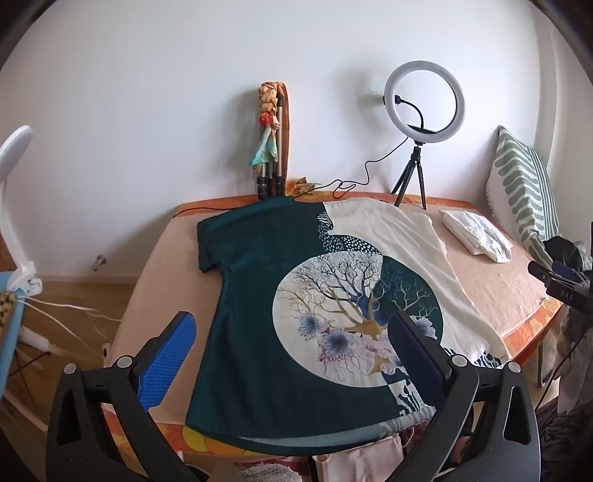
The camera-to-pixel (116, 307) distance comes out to 713 millimeters.
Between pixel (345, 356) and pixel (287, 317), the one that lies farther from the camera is pixel (287, 317).
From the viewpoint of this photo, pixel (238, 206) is 615 millimeters away.
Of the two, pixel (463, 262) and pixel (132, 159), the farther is pixel (132, 159).
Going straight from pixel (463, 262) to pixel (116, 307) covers 1192 millimeters.
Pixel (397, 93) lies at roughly 521 millimeters from the camera.
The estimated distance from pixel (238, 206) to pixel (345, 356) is 483 millimeters.
